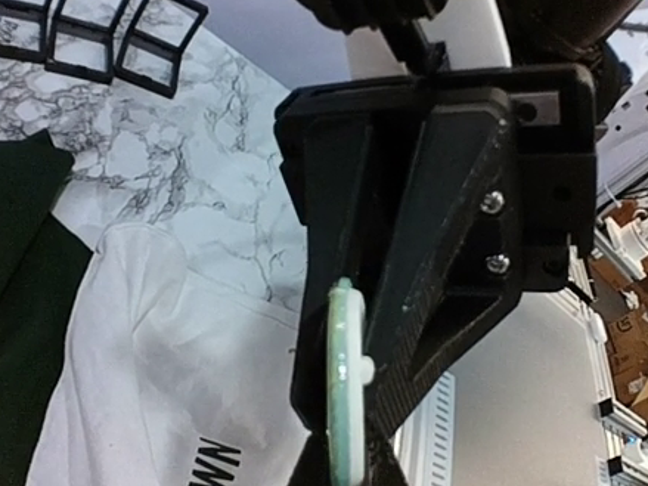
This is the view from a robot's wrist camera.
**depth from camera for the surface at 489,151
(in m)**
Depth: 0.109 meters.

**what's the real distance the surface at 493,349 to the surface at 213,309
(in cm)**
Straight line: 40.0 centimeters.

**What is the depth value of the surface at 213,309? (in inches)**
It's roughly 15.1 inches from the lens.

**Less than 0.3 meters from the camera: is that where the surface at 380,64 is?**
Yes.

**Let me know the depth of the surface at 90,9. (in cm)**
That's 46.6 centimeters.

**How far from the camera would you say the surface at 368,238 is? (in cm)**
The surface at 368,238 sits about 12.3 centimeters away.

